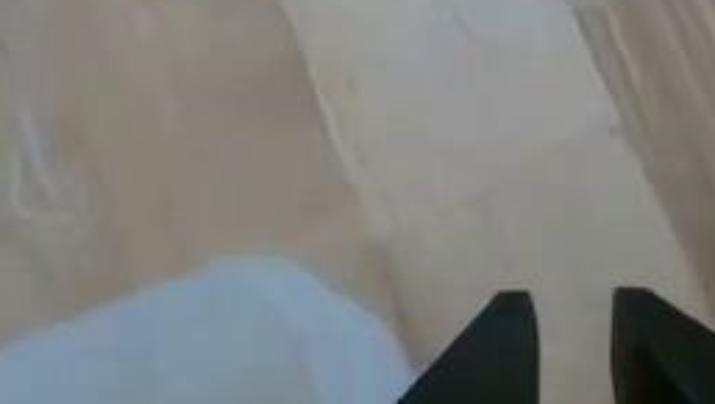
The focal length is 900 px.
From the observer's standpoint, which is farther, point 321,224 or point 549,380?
point 321,224

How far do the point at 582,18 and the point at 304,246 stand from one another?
59 mm

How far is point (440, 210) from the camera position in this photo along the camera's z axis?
0.471ft

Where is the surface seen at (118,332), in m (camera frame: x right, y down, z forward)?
(-0.041, 0.023, 0.166)

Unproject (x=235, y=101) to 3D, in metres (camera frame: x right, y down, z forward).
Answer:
(-0.021, -0.018, 0.165)

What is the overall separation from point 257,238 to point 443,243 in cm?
3.4

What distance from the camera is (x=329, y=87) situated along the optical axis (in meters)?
0.156

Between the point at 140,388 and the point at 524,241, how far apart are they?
0.234 ft

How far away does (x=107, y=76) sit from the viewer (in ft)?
0.586

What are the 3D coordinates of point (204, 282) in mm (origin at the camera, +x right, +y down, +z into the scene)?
(-25, 14, 160)

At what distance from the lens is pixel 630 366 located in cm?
9.2

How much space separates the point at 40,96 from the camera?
7.30 inches

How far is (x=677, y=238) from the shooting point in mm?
128

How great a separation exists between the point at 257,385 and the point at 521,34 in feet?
0.235

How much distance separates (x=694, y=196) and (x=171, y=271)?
90 mm

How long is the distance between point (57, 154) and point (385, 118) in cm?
6.8

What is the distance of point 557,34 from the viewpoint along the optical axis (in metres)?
0.140

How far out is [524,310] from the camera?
0.098 meters

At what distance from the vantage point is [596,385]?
0.425 feet
